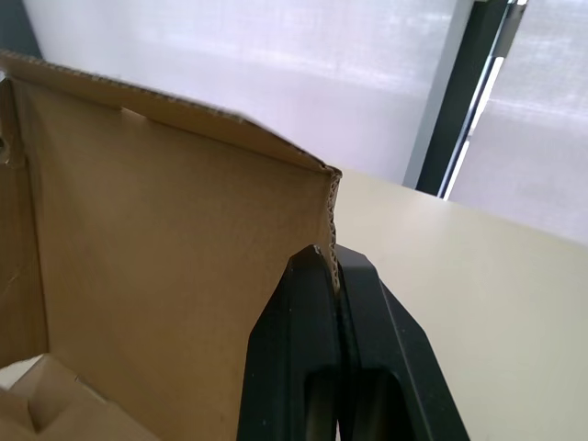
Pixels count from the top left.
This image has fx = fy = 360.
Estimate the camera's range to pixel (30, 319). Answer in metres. 0.200
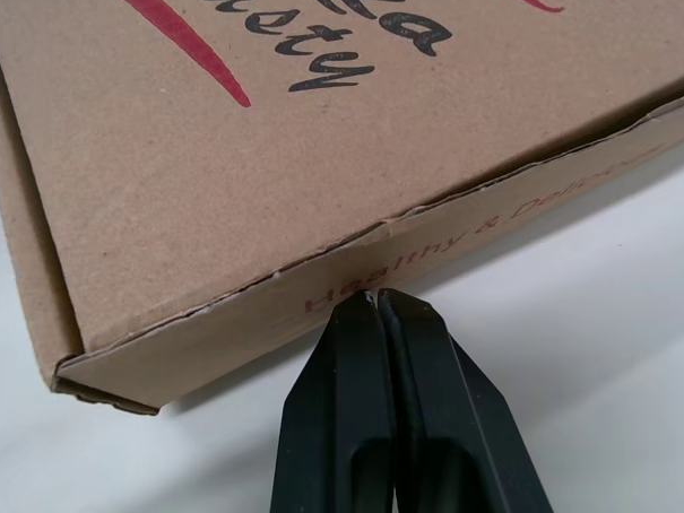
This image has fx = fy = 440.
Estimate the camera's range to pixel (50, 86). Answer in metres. 0.095
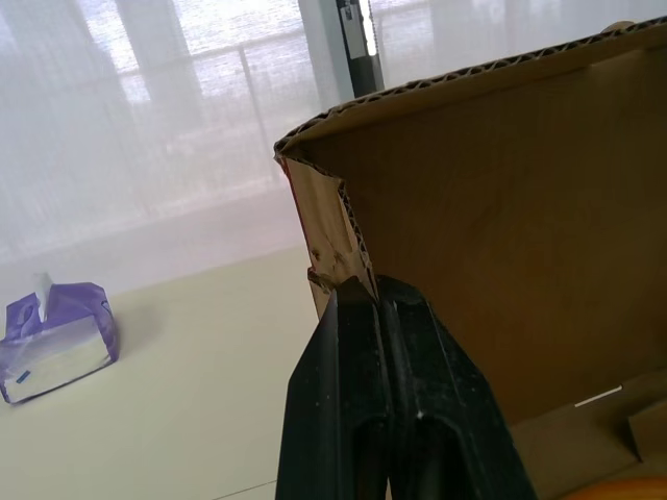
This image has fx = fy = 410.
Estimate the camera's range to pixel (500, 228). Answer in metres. 0.156
